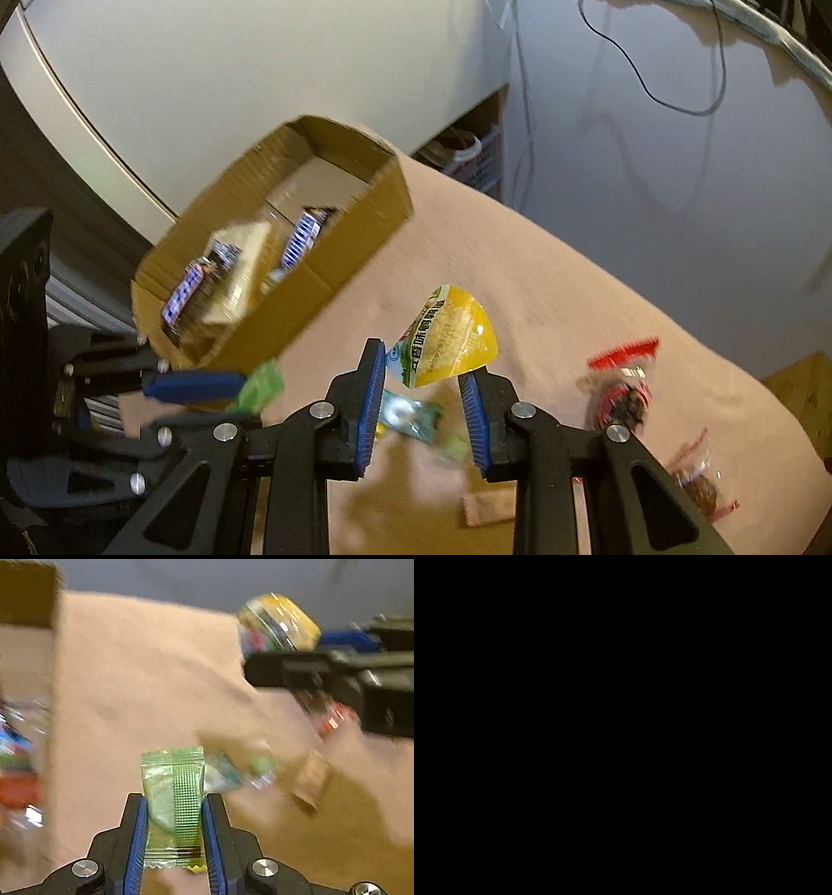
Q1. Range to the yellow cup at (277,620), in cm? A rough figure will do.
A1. 16

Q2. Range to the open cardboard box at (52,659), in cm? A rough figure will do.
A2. 22

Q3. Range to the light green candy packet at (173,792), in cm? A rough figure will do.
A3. 12

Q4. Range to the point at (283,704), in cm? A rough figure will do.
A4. 28

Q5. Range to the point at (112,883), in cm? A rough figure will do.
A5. 7

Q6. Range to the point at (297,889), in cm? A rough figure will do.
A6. 7

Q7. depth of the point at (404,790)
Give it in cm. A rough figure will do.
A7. 29

